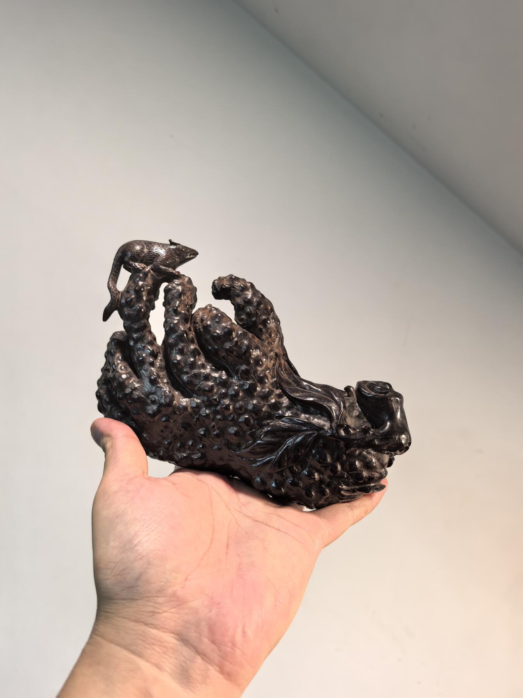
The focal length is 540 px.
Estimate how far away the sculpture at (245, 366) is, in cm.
32.5
